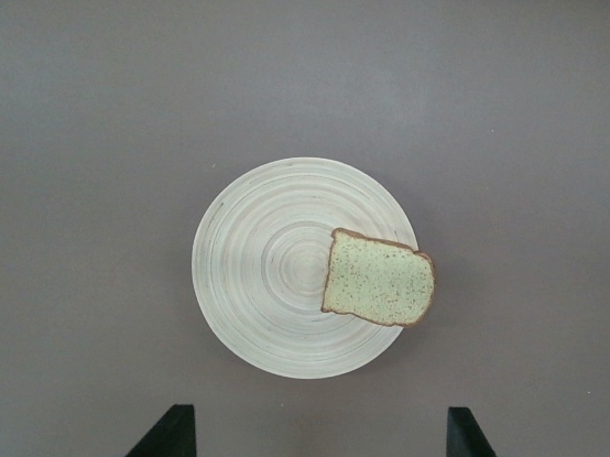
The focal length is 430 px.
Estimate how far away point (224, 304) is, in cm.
57.9
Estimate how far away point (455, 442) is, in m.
0.140
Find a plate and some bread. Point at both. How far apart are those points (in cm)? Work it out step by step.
Plate: at (262, 242), depth ≈ 57.7 cm
Bread: at (380, 279), depth ≈ 55.2 cm
Offset across the image ≈ 16.4 cm
Depth offset = 57.7 − 55.2 = 2.5 cm
Distance = √(offset across the image² + depth offset²) = √(16.4² + 2.5²) = 16.6 cm
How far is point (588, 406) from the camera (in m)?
0.636
